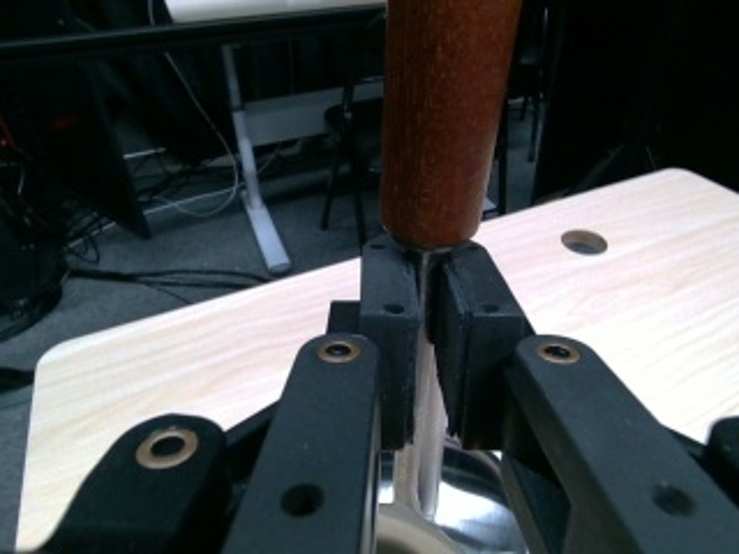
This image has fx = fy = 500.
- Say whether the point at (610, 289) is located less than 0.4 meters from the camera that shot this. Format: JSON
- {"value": false}
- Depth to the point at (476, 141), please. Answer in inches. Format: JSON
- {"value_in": 3.4}
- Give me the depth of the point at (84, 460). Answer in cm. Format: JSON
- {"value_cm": 36.3}
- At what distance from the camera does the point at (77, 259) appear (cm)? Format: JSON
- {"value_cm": 155.2}
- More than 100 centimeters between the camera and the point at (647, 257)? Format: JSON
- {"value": false}
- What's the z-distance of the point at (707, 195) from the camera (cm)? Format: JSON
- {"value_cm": 61.9}
